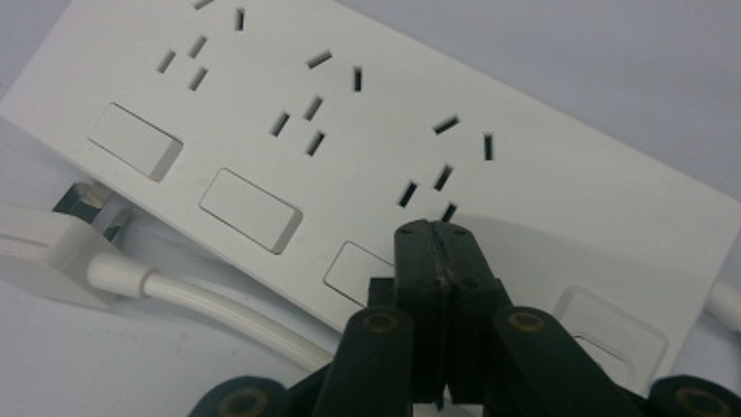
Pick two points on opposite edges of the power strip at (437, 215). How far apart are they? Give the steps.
Real size ≈ 20.9 cm
Opposite edges: (54, 28), (684, 335)
Apparent size = √((684 − 54)² + (335 − 28)²) = 701 px
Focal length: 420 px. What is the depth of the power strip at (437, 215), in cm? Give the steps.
Depth = focal length × real size ÷ apparent size = 420 × 20.9 ÷ 701 = 12.5 cm
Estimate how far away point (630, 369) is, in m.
0.104
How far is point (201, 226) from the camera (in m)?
0.121
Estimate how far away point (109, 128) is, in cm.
12.8
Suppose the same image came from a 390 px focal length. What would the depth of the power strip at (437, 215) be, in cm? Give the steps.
Depth = focal length × real size ÷ apparent size = 390 × 20.9 ÷ 701 = 11.6 cm
